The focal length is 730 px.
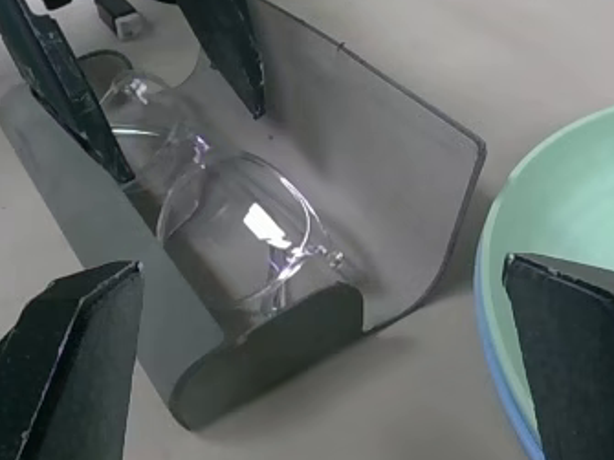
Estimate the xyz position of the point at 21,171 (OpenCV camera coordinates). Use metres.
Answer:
(-0.100, -0.020, 0.243)

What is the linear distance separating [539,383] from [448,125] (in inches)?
4.34

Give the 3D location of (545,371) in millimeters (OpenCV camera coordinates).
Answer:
(30, 18, 95)

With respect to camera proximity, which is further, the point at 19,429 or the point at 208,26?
the point at 208,26

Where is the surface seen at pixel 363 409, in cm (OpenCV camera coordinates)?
(1.3, 4.4, 17.8)

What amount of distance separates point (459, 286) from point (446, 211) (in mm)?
21

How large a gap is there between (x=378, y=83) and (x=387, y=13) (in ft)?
0.393

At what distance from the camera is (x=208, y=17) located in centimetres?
22.2

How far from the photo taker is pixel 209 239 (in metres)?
0.216

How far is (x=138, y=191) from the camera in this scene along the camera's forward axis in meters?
0.226

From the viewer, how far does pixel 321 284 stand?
205mm

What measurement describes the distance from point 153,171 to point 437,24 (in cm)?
14.2

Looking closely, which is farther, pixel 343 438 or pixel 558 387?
pixel 343 438

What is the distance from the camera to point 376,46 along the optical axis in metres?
0.289

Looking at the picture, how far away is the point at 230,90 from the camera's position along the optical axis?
0.845ft

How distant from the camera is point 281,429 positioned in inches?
6.86

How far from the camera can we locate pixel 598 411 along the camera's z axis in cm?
8.2

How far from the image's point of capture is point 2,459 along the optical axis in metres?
0.061

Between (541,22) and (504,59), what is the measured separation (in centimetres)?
3.5

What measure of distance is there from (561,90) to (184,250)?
149mm

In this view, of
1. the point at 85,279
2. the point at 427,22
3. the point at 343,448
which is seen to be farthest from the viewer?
the point at 427,22

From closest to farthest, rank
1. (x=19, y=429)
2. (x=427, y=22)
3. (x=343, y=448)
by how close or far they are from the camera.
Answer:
(x=19, y=429) → (x=343, y=448) → (x=427, y=22)

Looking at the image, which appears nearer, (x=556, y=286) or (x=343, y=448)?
(x=556, y=286)
